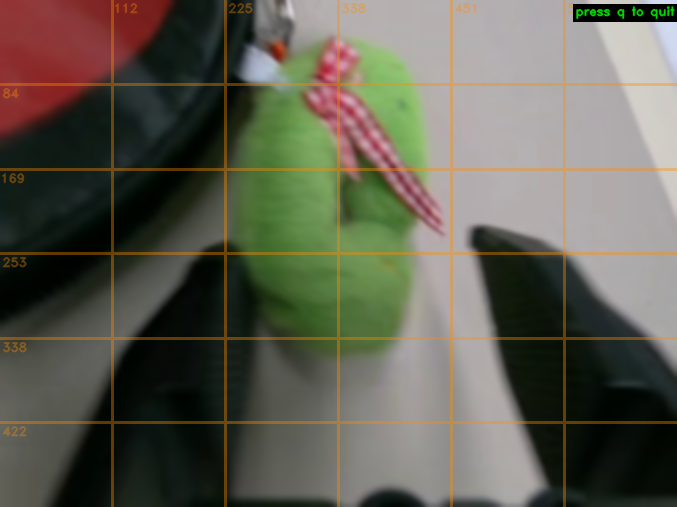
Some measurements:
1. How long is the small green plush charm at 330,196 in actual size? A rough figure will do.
7 cm
